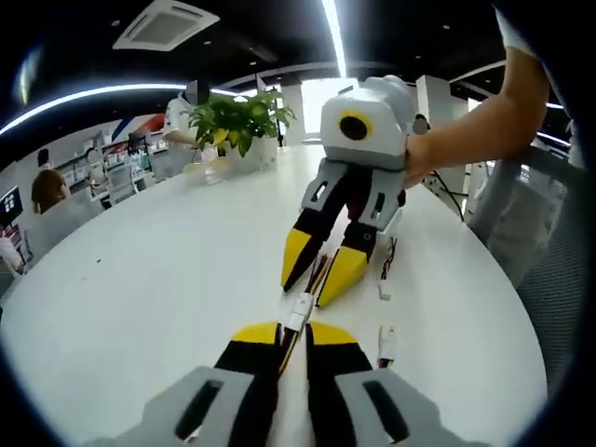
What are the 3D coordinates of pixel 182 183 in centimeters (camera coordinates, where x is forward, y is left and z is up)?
(70.5, 47.2, 20.0)

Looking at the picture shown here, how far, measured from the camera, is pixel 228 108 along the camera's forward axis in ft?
1.718

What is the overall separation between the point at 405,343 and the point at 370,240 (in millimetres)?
80

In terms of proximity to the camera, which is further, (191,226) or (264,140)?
(264,140)

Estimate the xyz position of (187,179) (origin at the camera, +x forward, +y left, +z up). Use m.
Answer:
(0.791, 0.500, 0.244)

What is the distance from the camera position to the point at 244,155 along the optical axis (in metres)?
0.598

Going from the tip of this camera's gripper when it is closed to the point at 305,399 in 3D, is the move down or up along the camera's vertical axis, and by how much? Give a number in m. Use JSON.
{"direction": "down", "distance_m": 0.043}

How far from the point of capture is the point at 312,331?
102mm

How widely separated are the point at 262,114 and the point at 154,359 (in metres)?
0.667

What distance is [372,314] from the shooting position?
0.426 feet

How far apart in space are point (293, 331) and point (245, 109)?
2.141 ft

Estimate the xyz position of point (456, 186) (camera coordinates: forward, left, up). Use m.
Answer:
(2.607, -2.926, 0.823)

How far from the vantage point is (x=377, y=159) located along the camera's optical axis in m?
0.153

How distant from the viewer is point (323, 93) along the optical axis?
4.540 m

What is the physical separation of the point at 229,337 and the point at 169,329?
0.188 ft

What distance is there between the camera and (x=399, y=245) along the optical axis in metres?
0.205

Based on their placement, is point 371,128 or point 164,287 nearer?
point 371,128

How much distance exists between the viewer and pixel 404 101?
11.9 cm

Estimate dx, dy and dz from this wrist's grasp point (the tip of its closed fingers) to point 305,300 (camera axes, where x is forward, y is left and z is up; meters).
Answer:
(0.014, -0.010, 0.001)

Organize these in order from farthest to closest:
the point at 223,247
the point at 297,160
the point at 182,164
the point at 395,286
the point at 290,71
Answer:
the point at 290,71, the point at 182,164, the point at 297,160, the point at 223,247, the point at 395,286

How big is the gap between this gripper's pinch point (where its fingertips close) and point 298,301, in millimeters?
14

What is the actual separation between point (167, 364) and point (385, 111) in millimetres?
245

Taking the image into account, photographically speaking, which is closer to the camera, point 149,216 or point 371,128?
point 371,128

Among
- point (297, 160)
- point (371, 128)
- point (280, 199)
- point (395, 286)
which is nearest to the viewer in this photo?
point (371, 128)

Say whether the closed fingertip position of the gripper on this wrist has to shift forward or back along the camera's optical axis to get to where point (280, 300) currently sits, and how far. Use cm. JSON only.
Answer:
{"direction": "forward", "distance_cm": 2.8}

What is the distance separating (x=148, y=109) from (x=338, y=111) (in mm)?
6634

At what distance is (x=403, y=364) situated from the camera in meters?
0.088
